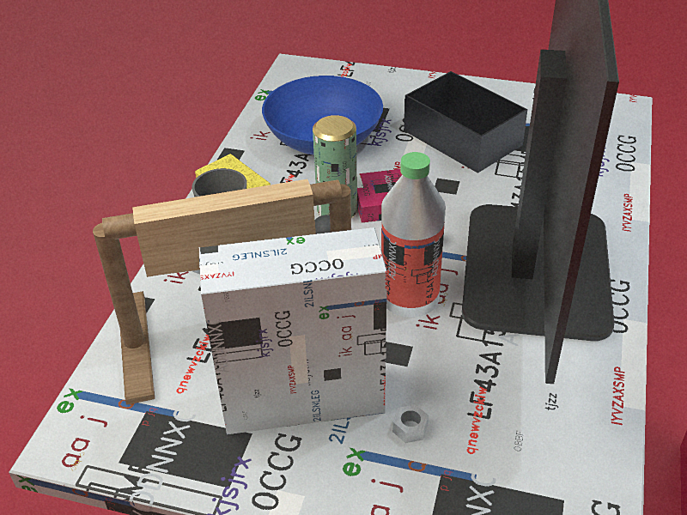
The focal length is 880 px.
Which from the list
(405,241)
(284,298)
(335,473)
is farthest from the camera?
(405,241)

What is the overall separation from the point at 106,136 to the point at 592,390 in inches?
85.46

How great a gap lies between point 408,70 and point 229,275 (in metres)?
0.747

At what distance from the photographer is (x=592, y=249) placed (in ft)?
3.516

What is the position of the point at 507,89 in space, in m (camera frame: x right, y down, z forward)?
(0.255, -0.262, 1.367)

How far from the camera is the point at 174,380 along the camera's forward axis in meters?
0.945

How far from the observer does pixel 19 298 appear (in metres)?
2.238

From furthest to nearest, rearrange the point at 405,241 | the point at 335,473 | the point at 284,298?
1. the point at 405,241
2. the point at 335,473
3. the point at 284,298

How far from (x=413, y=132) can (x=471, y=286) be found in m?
0.329

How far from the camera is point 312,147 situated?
1.191 metres

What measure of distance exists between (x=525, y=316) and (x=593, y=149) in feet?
1.266

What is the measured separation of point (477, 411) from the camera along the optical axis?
2.970 feet

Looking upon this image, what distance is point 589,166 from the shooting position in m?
0.645

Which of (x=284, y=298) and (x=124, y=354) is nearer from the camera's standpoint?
(x=284, y=298)

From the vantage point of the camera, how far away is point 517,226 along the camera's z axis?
3.321 feet

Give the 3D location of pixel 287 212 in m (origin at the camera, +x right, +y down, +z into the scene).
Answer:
(-0.057, -0.046, 0.886)

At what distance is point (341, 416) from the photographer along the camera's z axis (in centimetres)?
89.8

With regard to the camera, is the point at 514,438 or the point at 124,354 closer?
the point at 514,438

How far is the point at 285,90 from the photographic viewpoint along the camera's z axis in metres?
1.290

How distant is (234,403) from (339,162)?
0.348 m

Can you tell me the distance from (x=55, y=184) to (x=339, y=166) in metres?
1.745

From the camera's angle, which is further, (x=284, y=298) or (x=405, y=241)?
(x=405, y=241)

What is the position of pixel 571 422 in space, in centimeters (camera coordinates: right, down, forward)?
(23.2, 16.8, 89.2)
